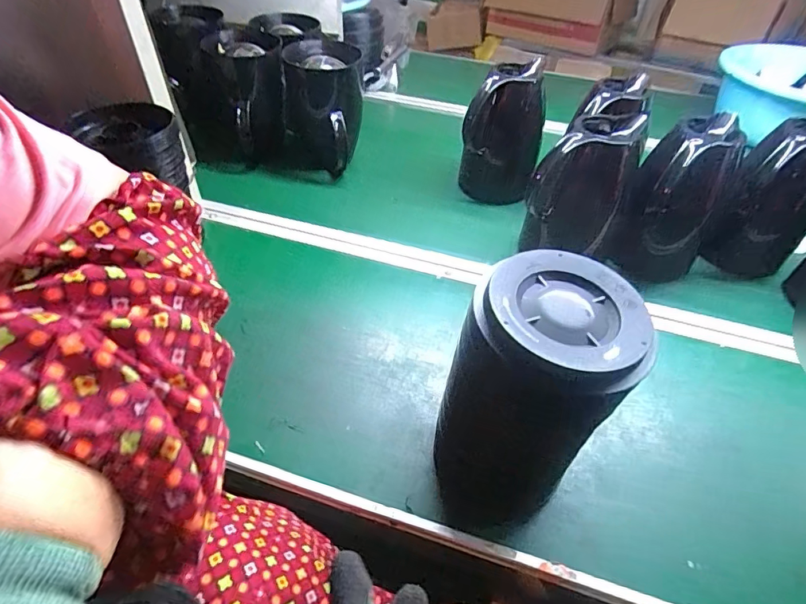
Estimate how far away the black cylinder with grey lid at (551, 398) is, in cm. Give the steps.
Opposite edges: (624, 277), (445, 504)
Physical span ≈ 24.5 cm
Apparent span = √((624 - 445)² + (504 - 277)²) = 289 px
Focal length ≈ 460 px
Depth = focal length · physical span / apparent span = 460 · 24.5 / 289 = 39.0 cm
